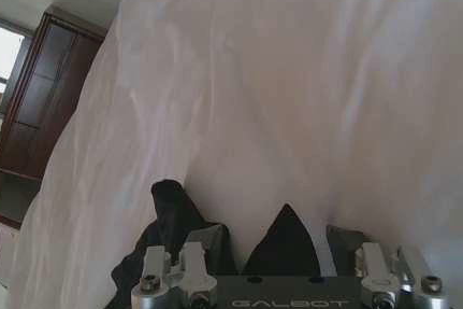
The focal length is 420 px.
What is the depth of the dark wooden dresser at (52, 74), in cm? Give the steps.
True span ~ 115.2 cm
Edges: (12, 173), (76, 18)
Span in pixels = sqrt((76 - 12)**2 + (173 - 18)**2) = 168 px
Depth = focal length * true span / span in pixels = 420 * 115.2 / 168 = 288.0 cm
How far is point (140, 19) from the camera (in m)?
0.742
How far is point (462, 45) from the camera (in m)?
0.165
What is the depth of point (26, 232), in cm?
140.4
